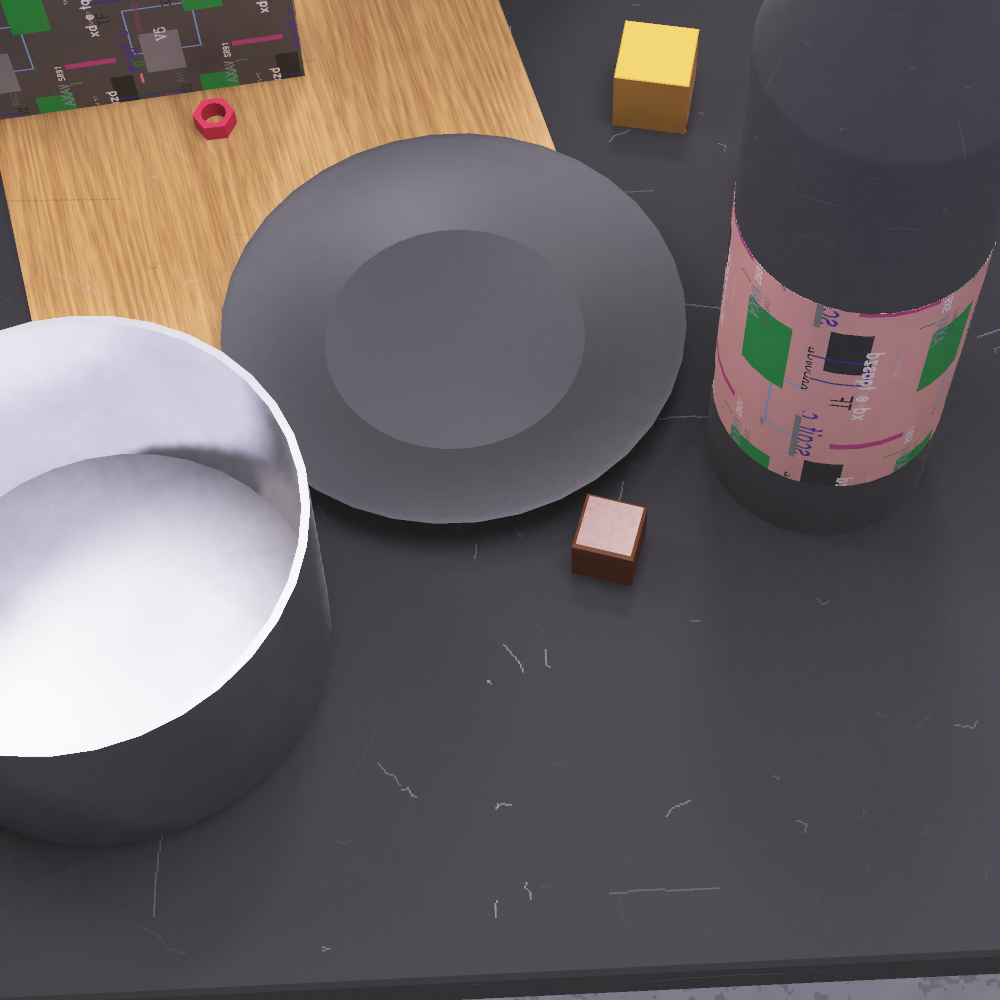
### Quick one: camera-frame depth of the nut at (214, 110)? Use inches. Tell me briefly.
34.9 inches.

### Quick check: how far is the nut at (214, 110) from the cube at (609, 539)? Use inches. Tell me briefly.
It comes to 11.1 inches.

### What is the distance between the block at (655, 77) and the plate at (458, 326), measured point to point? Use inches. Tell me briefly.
It's about 5.5 inches.

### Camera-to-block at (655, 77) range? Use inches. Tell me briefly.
Estimated at 33.6 inches.

